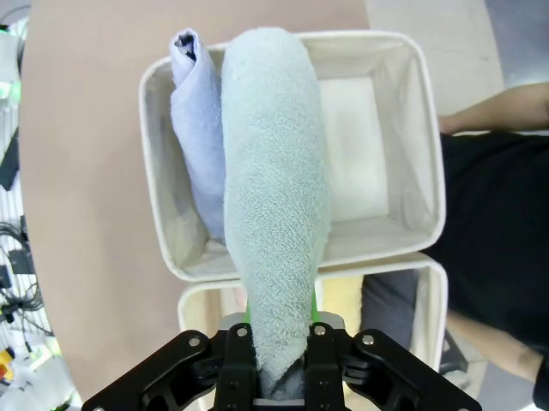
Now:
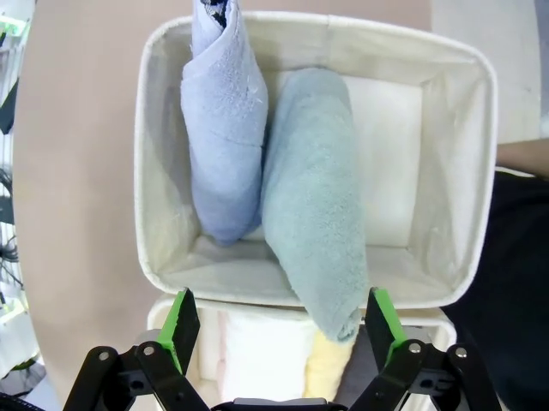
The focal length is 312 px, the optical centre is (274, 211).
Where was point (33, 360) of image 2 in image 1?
[67, 403]
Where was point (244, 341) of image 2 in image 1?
hidden
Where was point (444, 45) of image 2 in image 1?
[374, 37]
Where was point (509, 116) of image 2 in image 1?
[473, 87]
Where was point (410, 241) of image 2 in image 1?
[390, 208]
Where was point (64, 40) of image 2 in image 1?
[55, 94]
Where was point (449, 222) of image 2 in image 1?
[414, 180]
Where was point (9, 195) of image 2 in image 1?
[21, 248]
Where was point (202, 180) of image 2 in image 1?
[201, 185]
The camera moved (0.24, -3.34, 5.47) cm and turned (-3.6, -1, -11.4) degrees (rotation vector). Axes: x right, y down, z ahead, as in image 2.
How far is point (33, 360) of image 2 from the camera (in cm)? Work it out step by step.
In image 1: (67, 403)
Lens distortion: too large to triangulate
Depth ≈ 59.0 cm
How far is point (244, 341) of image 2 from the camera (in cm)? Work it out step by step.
In image 1: hidden, so can't triangulate
Depth ≈ 25.3 cm
